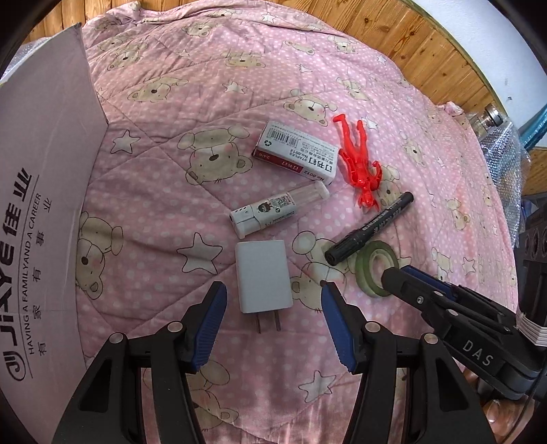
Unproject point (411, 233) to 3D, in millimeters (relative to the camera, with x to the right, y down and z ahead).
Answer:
(146, 2, 188)

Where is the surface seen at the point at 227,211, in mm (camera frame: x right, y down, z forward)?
(-32, -14, 145)

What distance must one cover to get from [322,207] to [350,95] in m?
0.212

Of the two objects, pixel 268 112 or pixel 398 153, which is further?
pixel 398 153

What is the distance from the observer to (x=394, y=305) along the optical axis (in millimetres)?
156

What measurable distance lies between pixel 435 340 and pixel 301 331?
90mm

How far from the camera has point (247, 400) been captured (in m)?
0.106

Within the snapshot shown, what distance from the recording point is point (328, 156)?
0.548 feet

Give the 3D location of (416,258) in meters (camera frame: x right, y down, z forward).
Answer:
(0.147, 0.027, 0.180)

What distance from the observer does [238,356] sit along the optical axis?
0.116 meters

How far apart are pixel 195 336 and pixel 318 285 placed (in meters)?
0.097

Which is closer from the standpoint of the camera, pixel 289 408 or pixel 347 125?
pixel 289 408

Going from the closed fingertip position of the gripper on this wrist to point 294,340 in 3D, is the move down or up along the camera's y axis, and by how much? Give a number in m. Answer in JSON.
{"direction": "down", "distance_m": 0.039}

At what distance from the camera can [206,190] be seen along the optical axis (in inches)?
5.72

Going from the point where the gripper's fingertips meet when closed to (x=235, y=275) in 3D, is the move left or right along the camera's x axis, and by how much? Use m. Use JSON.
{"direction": "left", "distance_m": 0.024}

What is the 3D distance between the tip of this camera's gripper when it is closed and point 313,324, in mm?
41

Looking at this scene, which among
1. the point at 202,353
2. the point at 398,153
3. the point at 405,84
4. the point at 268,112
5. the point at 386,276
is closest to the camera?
the point at 202,353

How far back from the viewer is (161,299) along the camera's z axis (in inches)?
4.51

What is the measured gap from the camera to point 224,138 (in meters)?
0.163

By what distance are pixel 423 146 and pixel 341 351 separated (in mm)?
352

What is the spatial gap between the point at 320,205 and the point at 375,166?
0.084 m

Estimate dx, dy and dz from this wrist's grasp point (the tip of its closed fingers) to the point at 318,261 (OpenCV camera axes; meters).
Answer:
(0.033, -0.013, 0.021)

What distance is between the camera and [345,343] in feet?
0.242

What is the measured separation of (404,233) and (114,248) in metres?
0.252

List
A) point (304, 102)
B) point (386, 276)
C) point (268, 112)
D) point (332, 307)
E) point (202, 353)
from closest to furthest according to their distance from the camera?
point (202, 353) → point (332, 307) → point (386, 276) → point (268, 112) → point (304, 102)

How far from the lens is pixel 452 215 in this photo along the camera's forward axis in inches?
9.15
